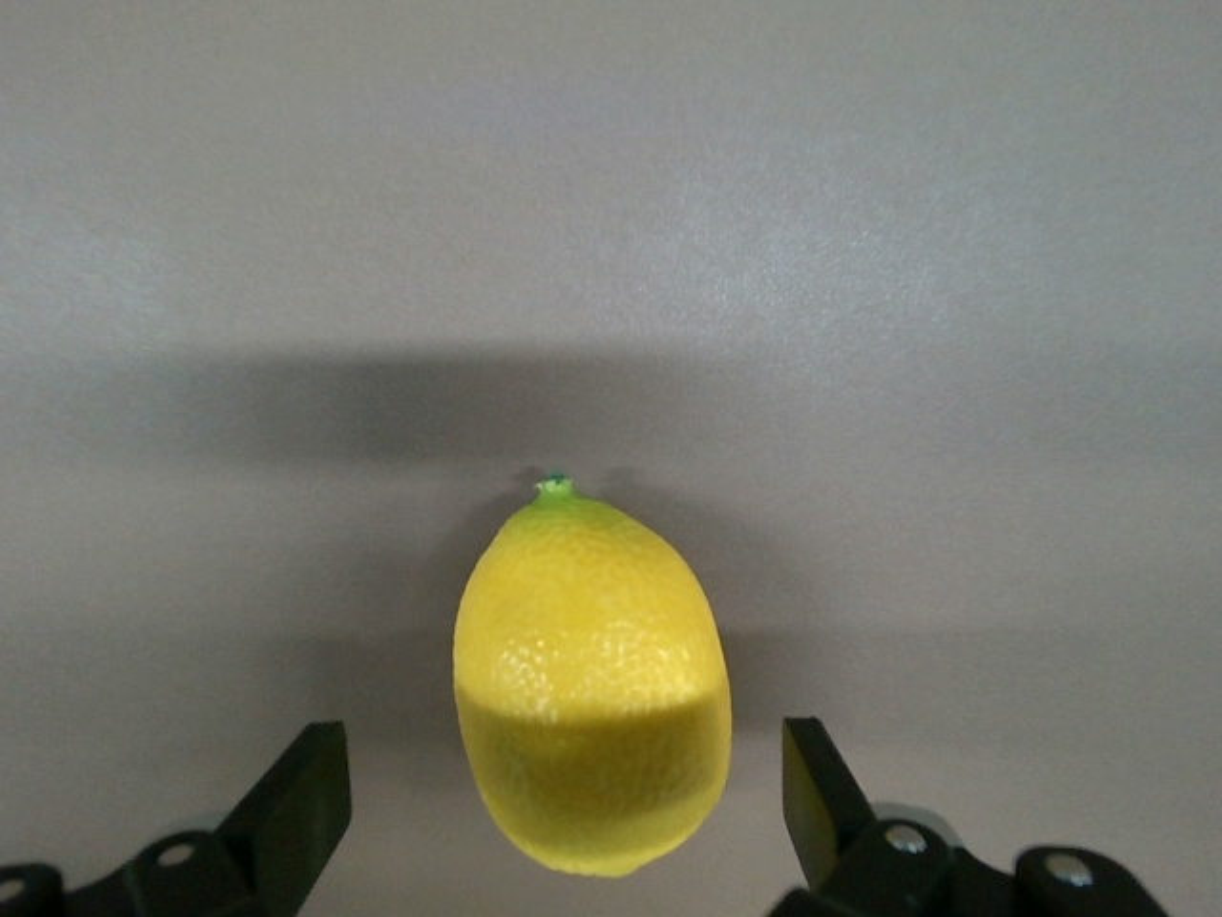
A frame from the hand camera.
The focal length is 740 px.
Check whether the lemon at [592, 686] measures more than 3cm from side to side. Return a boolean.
True
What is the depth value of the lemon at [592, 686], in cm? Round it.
I'd say 14cm.
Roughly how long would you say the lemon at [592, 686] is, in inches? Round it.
Somewhere around 3in.
